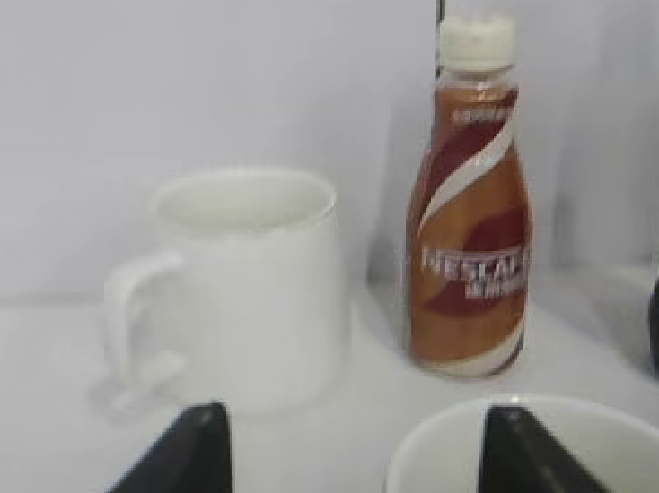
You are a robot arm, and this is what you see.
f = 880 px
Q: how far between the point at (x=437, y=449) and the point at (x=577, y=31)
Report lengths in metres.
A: ~0.297 metres
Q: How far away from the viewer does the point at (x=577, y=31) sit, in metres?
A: It's roughly 0.463 metres from the lens.
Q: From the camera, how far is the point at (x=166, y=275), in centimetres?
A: Roughly 36.0 centimetres from the viewpoint.
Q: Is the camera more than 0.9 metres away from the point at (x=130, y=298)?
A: No
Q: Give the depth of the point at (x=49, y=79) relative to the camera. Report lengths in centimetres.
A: Somewhere near 44.0 centimetres.
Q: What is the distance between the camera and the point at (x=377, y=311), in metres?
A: Depth: 0.470 metres.
